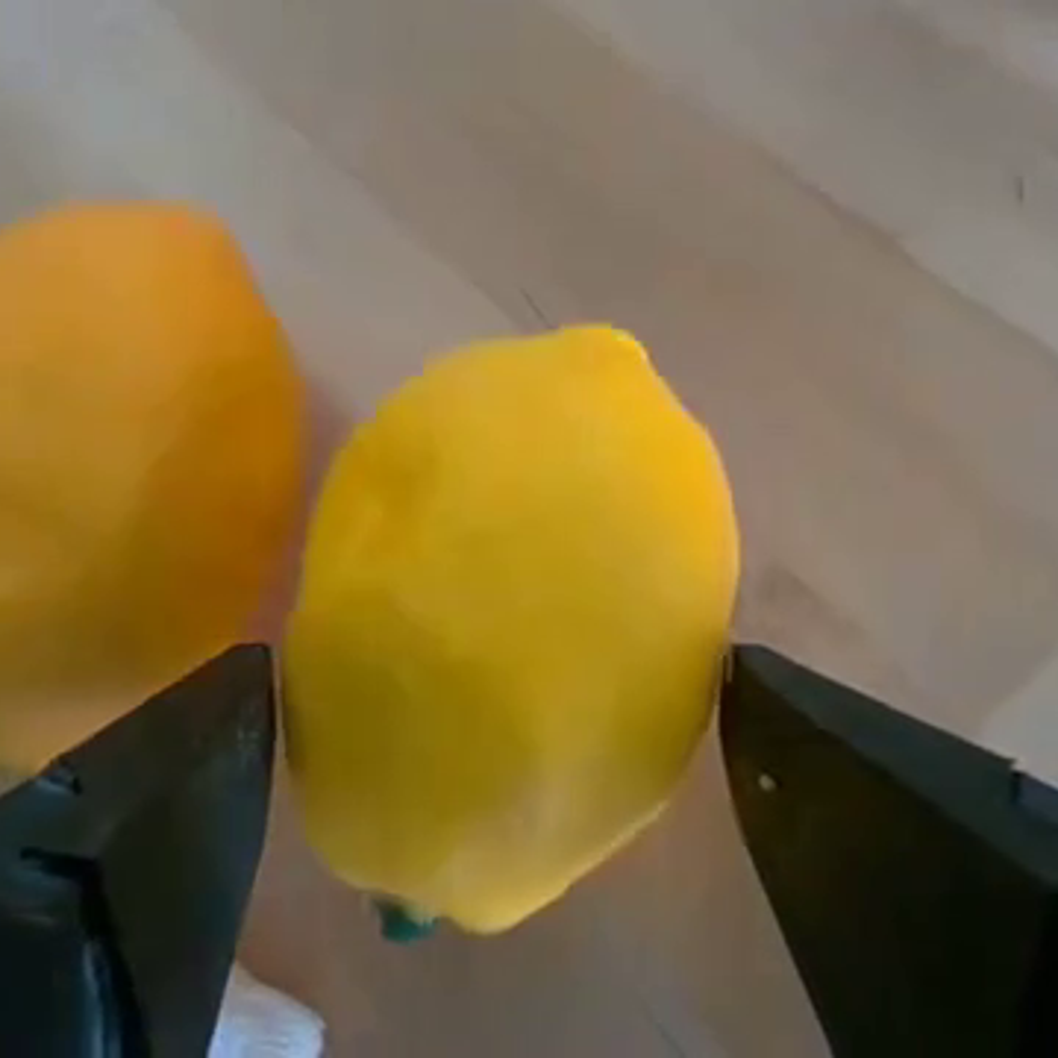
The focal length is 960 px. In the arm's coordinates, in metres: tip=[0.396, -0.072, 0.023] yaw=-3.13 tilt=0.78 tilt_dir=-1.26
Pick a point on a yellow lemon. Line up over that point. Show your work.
Yellow lemon: at (512, 621)
Where the gripper would land: (512, 687)
Gap right in the image: about 0.004 m
Gap up in the image: about 0.003 m
Image right, in the arm's axes = (cos(yaw), sin(yaw)) = (cos(-3.13), sin(-3.13)) = (-1.000, -0.012)
Image up, in the arm's axes = (-sin(yaw), cos(yaw)) = (0.012, -1.000)
Move = gap right * image right + gap up * image up = 0.004 * (-1.000, -0.012) + 0.003 * (0.012, -1.000) = (-0.004, -0.003) m
Target = tip + move = (0.396, -0.072) + (-0.004, -0.003) = (0.392, -0.075) m
Length of the move = sqrt((-0.004)^2 + (-0.003)^2) = 0.005 m
Already lined up (within 0.02 m)? 0.005 < 0.02, so yes
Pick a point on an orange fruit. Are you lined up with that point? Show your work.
Orange fruit: at (57, 474)
Where the gripper would land: (512, 687)
Gap right in the image: about -0.044 m
Gap up in the image: about 0.021 m
Image right, in the arm's axes = (cos(yaw), sin(yaw)) = (cos(-3.13), sin(-3.13)) = (-1.000, -0.012)
Image up, in the arm's axes = (-sin(yaw), cos(yaw)) = (0.012, -1.000)
Move = gap right * image right + gap up * image up = -0.044 * (-1.000, -0.012) + 0.021 * (0.012, -1.000) = (0.044, -0.020) m
Target = tip + move = (0.396, -0.072) + (0.044, -0.020) = (0.440, -0.092) m
Length of the move = sqrt(0.044^2 + (-0.020)^2) = 0.048 m
Lined up (within 0.02 m)? 0.048 >= 0.02, so no
